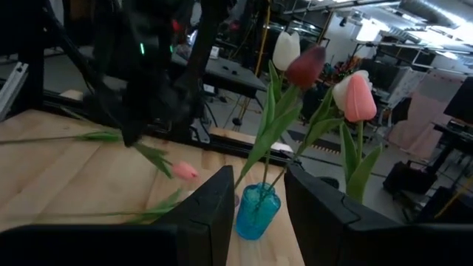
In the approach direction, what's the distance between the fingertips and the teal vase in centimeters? 23.7 cm.
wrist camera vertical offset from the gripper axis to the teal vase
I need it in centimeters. 21.0 cm down.
